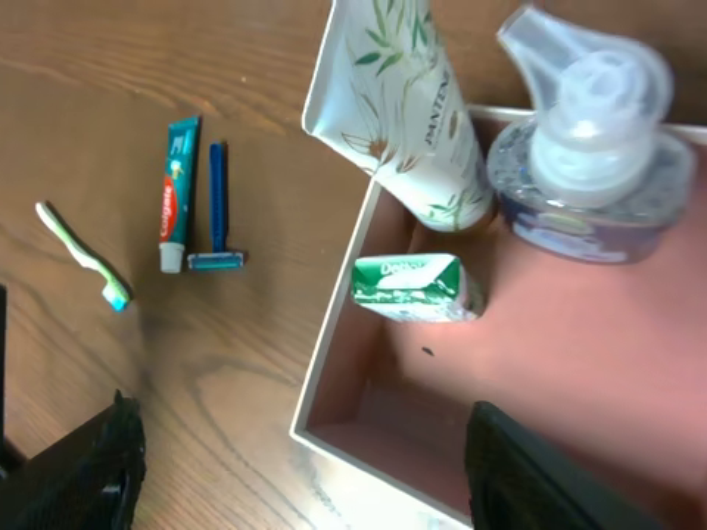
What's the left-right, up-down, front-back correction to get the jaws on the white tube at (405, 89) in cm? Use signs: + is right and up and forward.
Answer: [+3.6, +5.7, +11.2]
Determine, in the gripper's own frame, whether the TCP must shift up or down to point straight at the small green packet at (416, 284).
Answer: down
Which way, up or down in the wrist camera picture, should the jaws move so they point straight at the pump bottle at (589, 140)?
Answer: up
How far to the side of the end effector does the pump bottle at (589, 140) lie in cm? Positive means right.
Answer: +9.5
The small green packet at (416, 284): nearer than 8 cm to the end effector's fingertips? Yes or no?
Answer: No.
